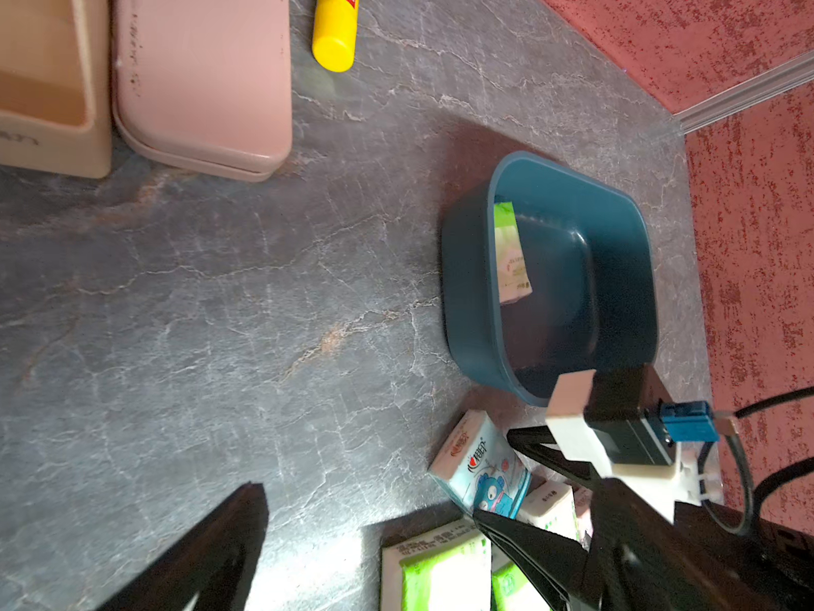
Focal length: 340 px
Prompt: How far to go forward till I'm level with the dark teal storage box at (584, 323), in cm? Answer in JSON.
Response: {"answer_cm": 26.9}

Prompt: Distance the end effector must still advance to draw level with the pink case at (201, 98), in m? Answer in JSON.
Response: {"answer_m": 0.115}

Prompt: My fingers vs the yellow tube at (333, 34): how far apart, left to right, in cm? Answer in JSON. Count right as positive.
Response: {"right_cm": -5.7}

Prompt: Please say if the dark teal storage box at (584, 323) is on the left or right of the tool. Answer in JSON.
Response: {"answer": "right"}

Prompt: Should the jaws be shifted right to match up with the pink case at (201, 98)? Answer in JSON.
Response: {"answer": false}

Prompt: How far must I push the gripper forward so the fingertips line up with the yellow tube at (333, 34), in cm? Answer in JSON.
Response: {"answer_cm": 18.9}

